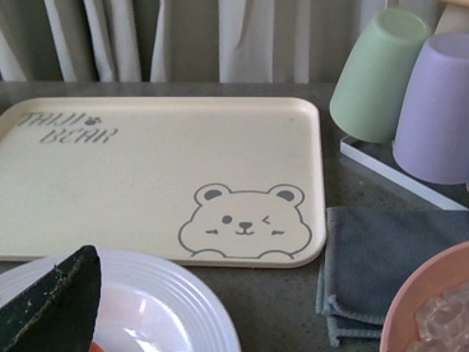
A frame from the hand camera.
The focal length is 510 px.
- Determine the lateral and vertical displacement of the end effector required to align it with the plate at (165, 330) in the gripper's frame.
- left 7.9 centimetres, down 20.8 centimetres
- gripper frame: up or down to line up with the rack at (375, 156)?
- down
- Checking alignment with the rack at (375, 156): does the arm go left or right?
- right
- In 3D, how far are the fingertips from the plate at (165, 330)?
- 27.3 centimetres
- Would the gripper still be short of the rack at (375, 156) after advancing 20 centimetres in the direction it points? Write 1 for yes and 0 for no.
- 1
